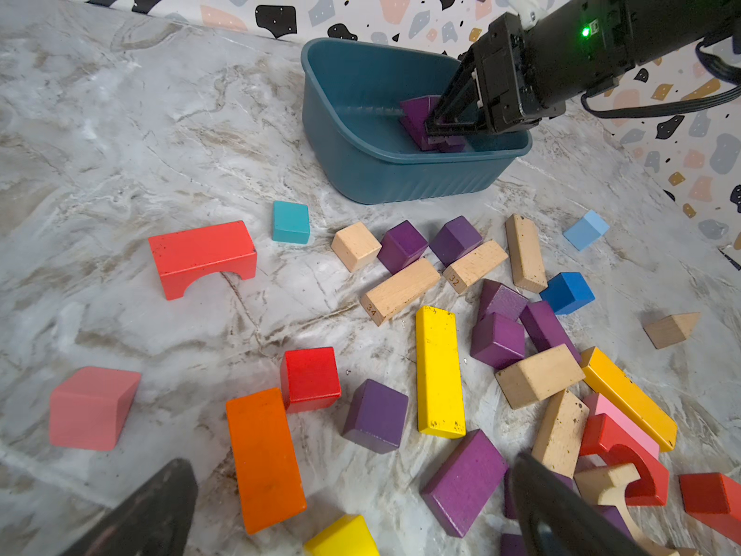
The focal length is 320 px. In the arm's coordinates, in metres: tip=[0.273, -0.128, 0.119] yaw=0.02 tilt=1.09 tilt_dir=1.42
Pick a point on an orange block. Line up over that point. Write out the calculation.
Orange block: pixel (269, 482)
Where the gripper would land: (307, 487)
Error right in the image ≈ -0.018 m
Error up in the image ≈ 0.001 m
Image right, in the arm's axes = (cos(yaw), sin(yaw)) = (cos(0.02), sin(0.02)) = (1.000, 0.020)
Image up, in the arm's axes = (-sin(yaw), cos(yaw)) = (-0.020, 1.000)
Move = error right × image right + error up × image up = -0.018 × (1.000, 0.020) + 0.001 × (-0.020, 1.000) = (-0.018, 0.001) m
New position = tip + move = (0.273, -0.128) + (-0.018, 0.001) = (0.255, -0.127) m
Length of the move = √((-0.018)² + 0.001²) = 0.018 m
Lined up before moving (within 0.02 m)? 0.018 < 0.02, so yes
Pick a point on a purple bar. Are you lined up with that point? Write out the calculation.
Purple bar: pixel (463, 484)
Where the gripper would land: (307, 487)
Error right in the image ≈ 0.100 m
Error up in the image ≈ 0.003 m
Image right, in the arm's axes = (cos(yaw), sin(yaw)) = (cos(0.02), sin(0.02)) = (1.000, 0.020)
Image up, in the arm's axes = (-sin(yaw), cos(yaw)) = (-0.020, 1.000)
Move = error right × image right + error up × image up = 0.100 × (1.000, 0.020) + 0.003 × (-0.020, 1.000) = (0.100, 0.005) m
New position = tip + move = (0.273, -0.128) + (0.100, 0.005) = (0.373, -0.123) m
Length of the move = √(0.100² + 0.005²) = 0.100 m
Lined up (within 0.02 m)? 0.100 ≥ 0.02, so no
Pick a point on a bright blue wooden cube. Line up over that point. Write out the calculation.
Bright blue wooden cube: pixel (567, 292)
Where the gripper would land: (307, 487)
Error right in the image ≈ 0.235 m
Error up in the image ≈ 0.150 m
Image right, in the arm's axes = (cos(yaw), sin(yaw)) = (cos(0.02), sin(0.02)) = (1.000, 0.020)
Image up, in the arm's axes = (-sin(yaw), cos(yaw)) = (-0.020, 1.000)
Move = error right × image right + error up × image up = 0.235 × (1.000, 0.020) + 0.150 × (-0.020, 1.000) = (0.232, 0.155) m
New position = tip + move = (0.273, -0.128) + (0.232, 0.155) = (0.505, 0.027) m
Length of the move = √(0.232² + 0.155²) = 0.279 m
Lined up before moving (within 0.02 m)? 0.279 ≥ 0.02, so no
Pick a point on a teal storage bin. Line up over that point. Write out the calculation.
Teal storage bin: pixel (360, 77)
Where the gripper would land: (307, 487)
Error right in the image ≈ 0.027 m
Error up in the image ≈ 0.368 m
Image right, in the arm's axes = (cos(yaw), sin(yaw)) = (cos(0.02), sin(0.02)) = (1.000, 0.020)
Image up, in the arm's axes = (-sin(yaw), cos(yaw)) = (-0.020, 1.000)
Move = error right × image right + error up × image up = 0.027 × (1.000, 0.020) + 0.368 × (-0.020, 1.000) = (0.020, 0.369) m
New position = tip + move = (0.273, -0.128) + (0.020, 0.369) = (0.293, 0.241) m
Length of the move = √(0.020² + 0.369²) = 0.370 m
Lined up before moving (within 0.02 m)? 0.370 ≥ 0.02, so no
